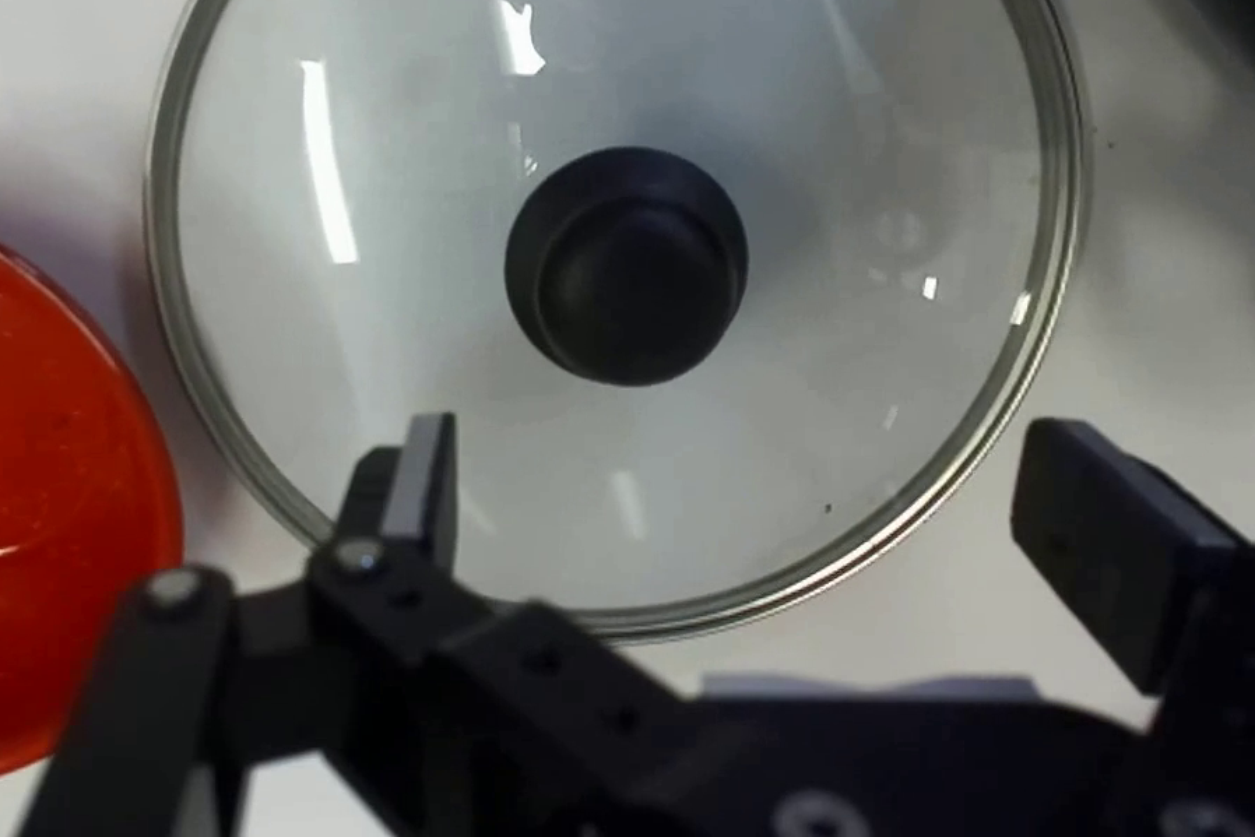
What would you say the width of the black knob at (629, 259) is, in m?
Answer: Best guess: 0.06 meters.
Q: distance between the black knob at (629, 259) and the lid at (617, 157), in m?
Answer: Best guess: 0.03 meters.
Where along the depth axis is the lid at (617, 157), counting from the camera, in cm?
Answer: Around 25 centimeters.
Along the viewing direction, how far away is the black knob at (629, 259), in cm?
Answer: It's about 23 centimeters away.
